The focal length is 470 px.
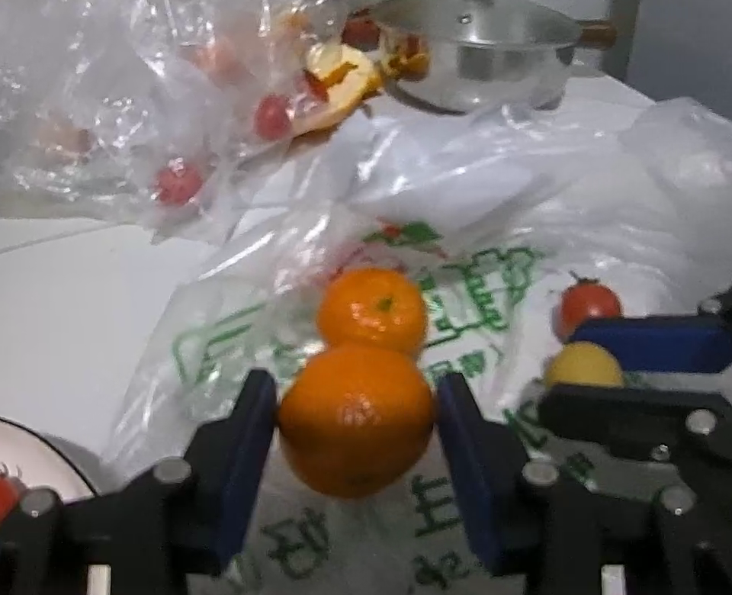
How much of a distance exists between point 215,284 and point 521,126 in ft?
0.402

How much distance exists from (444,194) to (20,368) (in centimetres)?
21.1

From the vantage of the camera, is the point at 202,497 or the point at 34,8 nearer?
the point at 202,497

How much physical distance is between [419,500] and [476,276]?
0.343 ft

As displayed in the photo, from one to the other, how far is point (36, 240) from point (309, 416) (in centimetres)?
25.1

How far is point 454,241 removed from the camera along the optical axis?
7.01 inches

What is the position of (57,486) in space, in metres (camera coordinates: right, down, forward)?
(-0.100, 0.064, 0.120)

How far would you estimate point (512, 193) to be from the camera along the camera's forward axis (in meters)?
0.179

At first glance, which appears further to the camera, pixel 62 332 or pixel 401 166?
pixel 62 332

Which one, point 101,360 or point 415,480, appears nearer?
point 415,480

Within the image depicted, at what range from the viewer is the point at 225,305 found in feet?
0.499

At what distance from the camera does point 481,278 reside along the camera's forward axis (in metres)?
0.208

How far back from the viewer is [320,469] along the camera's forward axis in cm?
10.9

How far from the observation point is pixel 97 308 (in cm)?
20.7

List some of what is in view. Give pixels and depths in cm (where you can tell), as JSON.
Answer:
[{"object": "clear bag", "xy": [65, 27]}, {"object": "printed plastic bag", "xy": [324, 545], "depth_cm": 13.6}]

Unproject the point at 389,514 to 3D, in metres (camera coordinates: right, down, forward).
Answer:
(0.008, 0.072, 0.143)

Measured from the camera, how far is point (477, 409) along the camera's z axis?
0.339 feet

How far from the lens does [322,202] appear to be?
148mm
